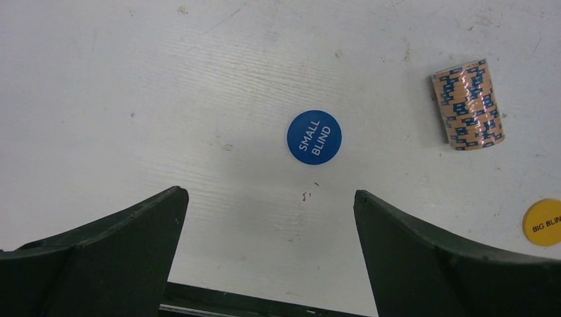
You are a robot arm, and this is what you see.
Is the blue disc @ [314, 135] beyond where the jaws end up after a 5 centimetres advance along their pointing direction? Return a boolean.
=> True
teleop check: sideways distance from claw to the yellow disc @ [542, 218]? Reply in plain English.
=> Something like 26.4 centimetres to the right.
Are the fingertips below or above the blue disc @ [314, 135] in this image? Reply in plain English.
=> The fingertips appear below the blue disc @ [314, 135] in the image.
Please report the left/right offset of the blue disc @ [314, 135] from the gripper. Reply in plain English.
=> Should be 3.6 centimetres to the right.
